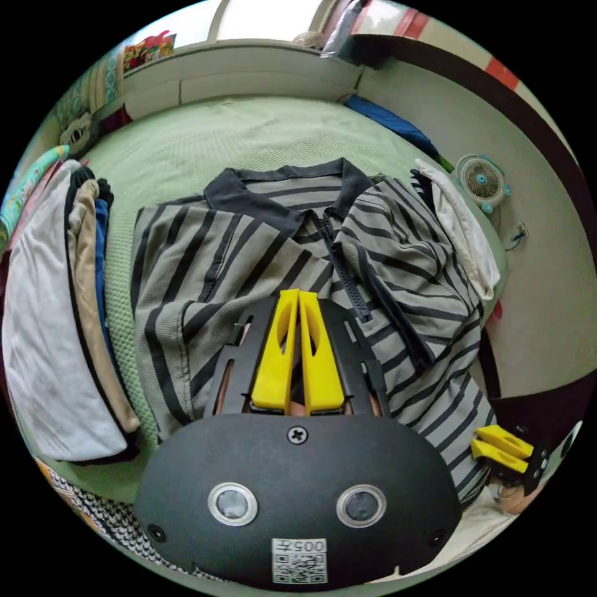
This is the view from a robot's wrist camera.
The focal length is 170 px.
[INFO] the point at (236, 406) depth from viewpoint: 57 mm
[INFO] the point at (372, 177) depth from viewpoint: 241 mm
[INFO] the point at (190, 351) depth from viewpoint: 109 mm
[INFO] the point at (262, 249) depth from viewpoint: 148 mm
